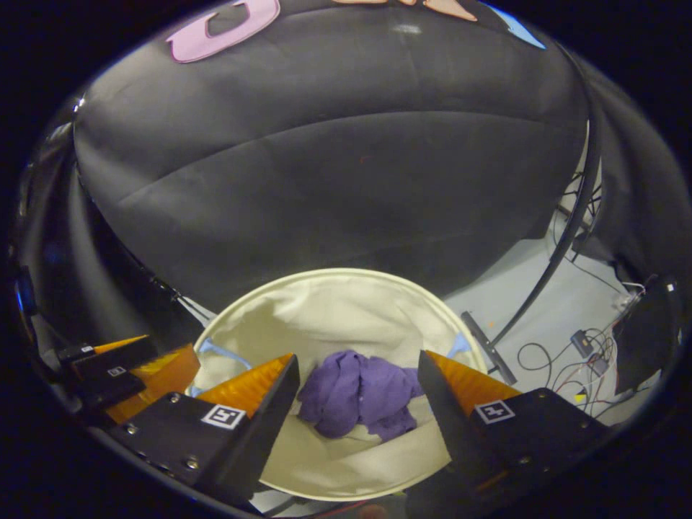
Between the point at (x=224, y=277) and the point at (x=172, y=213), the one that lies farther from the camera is the point at (x=224, y=277).
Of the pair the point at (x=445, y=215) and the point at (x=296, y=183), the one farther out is the point at (x=445, y=215).
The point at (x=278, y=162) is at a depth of 39.6 centimeters.
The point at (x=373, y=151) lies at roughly 39.3 centimeters from the camera.
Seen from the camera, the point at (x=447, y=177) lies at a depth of 44.2 centimeters.
